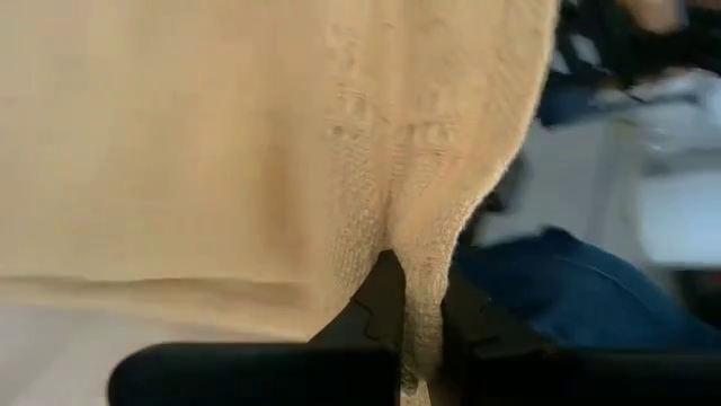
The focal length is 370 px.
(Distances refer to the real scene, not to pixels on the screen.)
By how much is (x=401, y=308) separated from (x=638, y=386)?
4.1 cm

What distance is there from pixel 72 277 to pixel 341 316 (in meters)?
0.133

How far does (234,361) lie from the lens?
0.035 metres

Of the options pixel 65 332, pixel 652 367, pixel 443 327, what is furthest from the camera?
pixel 65 332

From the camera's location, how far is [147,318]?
155 millimetres

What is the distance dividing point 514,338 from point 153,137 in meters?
0.160

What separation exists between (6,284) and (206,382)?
14.8 cm

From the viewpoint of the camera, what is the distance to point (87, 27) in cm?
14.7

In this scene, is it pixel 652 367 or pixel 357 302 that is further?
pixel 357 302

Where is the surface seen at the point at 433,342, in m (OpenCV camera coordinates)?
(0.014, 0.028, 0.074)

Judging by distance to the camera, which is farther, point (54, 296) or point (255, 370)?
point (54, 296)

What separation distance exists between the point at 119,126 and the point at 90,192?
0.029 meters

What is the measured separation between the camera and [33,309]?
0.437 feet

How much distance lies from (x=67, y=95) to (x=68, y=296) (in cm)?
7.9

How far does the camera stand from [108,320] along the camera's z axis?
14.7cm

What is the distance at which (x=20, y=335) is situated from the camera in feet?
0.425

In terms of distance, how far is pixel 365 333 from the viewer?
0.061 meters

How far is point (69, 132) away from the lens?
0.144 meters

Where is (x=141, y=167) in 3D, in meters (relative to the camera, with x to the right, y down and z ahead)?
(-0.095, -0.017, 0.155)

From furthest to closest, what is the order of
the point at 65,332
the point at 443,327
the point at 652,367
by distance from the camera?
the point at 65,332, the point at 443,327, the point at 652,367

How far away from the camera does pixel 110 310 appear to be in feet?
0.485

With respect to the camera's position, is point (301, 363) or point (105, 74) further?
point (105, 74)

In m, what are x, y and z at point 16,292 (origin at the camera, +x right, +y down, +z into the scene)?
(-0.127, 0.031, 0.132)
